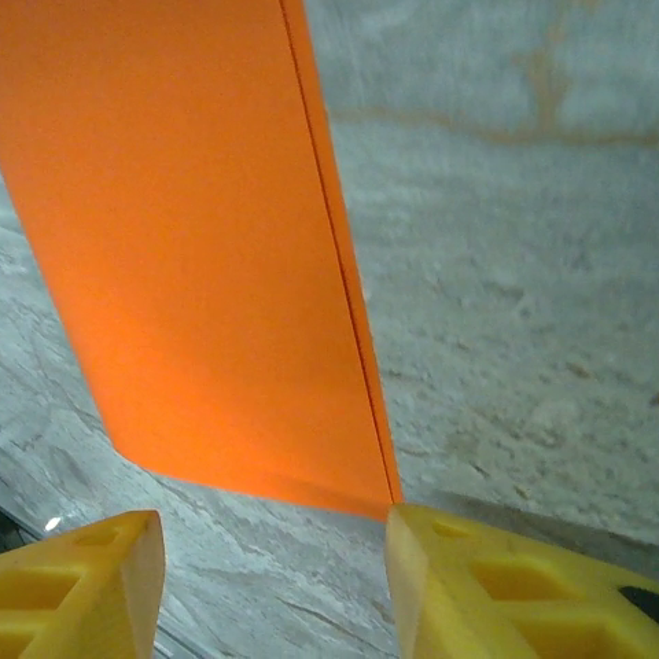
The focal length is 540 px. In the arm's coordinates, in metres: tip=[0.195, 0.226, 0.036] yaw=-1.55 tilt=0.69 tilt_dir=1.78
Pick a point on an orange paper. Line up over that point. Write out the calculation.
Orange paper: pixel (155, 129)
Spot straight below the gripper: (350, 452)
Gap right in the picture ≈ -0.045 m
Gap up in the picture ≈ 0.059 m
Picture right, in the arm's axes = (cos(yaw), sin(yaw)) = (cos(-1.55), sin(-1.55)) = (0.021, -1.000)
Picture up, in the arm's axes = (-sin(yaw), cos(yaw)) = (1.000, 0.021)
Move = gap right * picture right + gap up * picture up = -0.045 * (0.021, -1.000) + 0.059 * (1.000, 0.021) = (0.058, 0.046) m
New position = tip + move = (0.195, 0.226) + (0.058, 0.046) = (0.253, 0.272) m
Distance to move = sqrt(0.058^2 + 0.046^2) = 0.074 m
Already lined up (within 0.02 m)? 0.074 >= 0.02, so no
